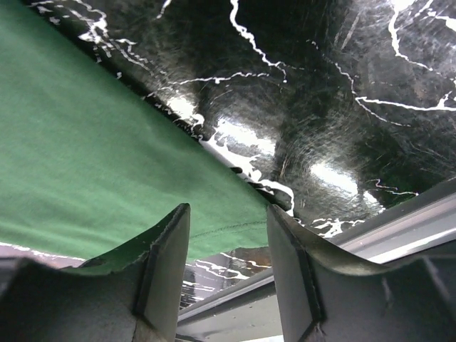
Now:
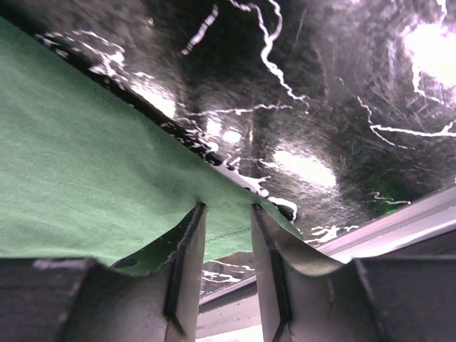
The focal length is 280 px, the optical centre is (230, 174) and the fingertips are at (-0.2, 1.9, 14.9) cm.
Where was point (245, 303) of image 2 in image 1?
[258, 307]
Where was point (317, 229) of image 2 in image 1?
[319, 222]
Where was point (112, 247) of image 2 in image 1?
[119, 230]
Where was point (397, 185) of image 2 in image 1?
[399, 171]
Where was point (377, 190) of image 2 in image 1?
[377, 176]
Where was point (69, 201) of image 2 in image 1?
[81, 180]
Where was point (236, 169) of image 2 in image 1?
[224, 145]
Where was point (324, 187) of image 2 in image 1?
[318, 169]
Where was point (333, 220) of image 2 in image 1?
[335, 211]
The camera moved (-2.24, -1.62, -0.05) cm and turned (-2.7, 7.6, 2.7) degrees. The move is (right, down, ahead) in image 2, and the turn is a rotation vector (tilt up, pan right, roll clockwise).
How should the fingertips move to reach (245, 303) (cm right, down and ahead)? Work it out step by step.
In image 1: (258, 307)
Lens distortion: small
Without the rotation = (258, 307) rotated by (2.7, -7.6, -2.7) degrees = (226, 290)
Shift in x = 226 - 245 = -19 px
Pixels from centre = 226 - 230 = -4 px
Depth = (focal length · move right - pixels from centre · move ahead) / shift = (280 · (-2.24) - (-4) · (-0.05)) / (-19) = (-627.2 - 0.2) / (-19) = -627.4 / (-19) = 33.0 cm
Right of the camera ≈ 1.7 cm
Down from the camera ≈ 15.4 cm
Offset = (right, down, depth) - fingertips = (1.7, 15.4, 33.0) - (-0.2, 1.9, 14.9) = (1.9, 13.5, 18.1) cm
Between the fingers? no
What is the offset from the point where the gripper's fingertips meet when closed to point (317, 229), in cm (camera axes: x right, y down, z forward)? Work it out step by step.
In image 1: (319, 222)
Lens distortion: small
Without the rotation = (319, 222) rotated by (2.7, -7.6, -2.7) degrees = (281, 204)
Shift in x = 281 - 317 = -36 px
Pixels from centre = 281 - 230 = 51 px
Depth = (focal length · move right - pixels from centre · move ahead) / shift = (280 · (-2.24) - 51 · (-0.05)) / (-36) = (-627.2 - (-2.55)) / (-36) = -624.65 / (-36) = 17.4 cm
Right of the camera = (x - centre x) · depth / focal length = (317 - 230) · 17.4 / 280 = 5.4 cm
Down from the camera = (y - centre y) · depth / focal length = (229 - 174) · 17.4 / 280 = 3.4 cm
Offset = (right, down, depth) - fingertips = (5.4, 3.4, 17.4) - (-0.2, 1.9, 14.9) = (5.6, 1.5, 2.5) cm
Between the fingers? no
